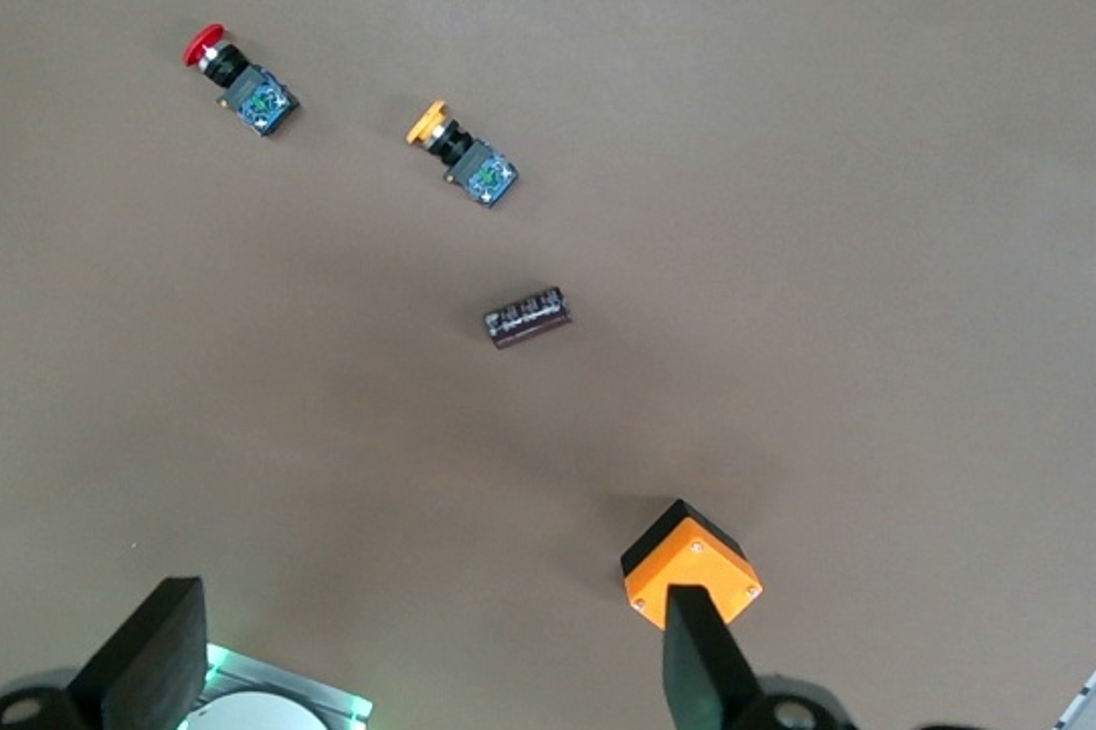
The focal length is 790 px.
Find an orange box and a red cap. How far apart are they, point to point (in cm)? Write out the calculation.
Orange box: pixel (684, 549), depth ~ 59.4 cm
Red cap: pixel (213, 33), depth ~ 54.5 cm
Offset across the image ~ 50.7 cm
Depth offset = 59.4 - 54.5 = 4.9 cm
Distance = sqrt(offset across the image**2 + depth offset**2) = sqrt(50.7**2 + 4.9**2) = 50.9 cm
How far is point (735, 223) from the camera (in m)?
0.592
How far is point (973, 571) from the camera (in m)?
0.661
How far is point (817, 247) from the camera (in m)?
0.595
